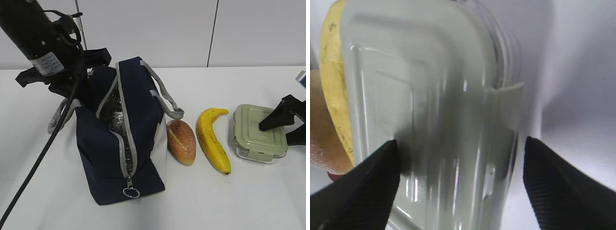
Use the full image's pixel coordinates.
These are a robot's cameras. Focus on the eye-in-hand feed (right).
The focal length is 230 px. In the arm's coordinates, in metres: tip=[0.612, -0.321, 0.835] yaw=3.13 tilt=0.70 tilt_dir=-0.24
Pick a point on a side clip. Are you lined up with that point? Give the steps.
Side clip: at (506, 102)
Going straight down, the gripper lands at: (461, 155)
Gap right in the image ~ 0.028 m
Gap up in the image ~ 0.034 m
Image right, in the arm's axes = (cos(yaw), sin(yaw)) = (cos(3.13), sin(3.13)) = (-1.000, 0.012)
Image up, in the arm's axes = (-sin(yaw), cos(yaw)) = (-0.012, -1.000)
Move = gap right * image right + gap up * image up = 0.028 * (-1.000, 0.012) + 0.034 * (-0.012, -1.000) = (-0.028, -0.034) m
Target = tip + move = (0.612, -0.321) + (-0.028, -0.034) = (0.584, -0.355) m
Length of the move = sqrt((-0.028)**2 + (-0.034)**2) = 0.044 m
Lined up (within 0.02 m)? 0.044 >= 0.02, so no
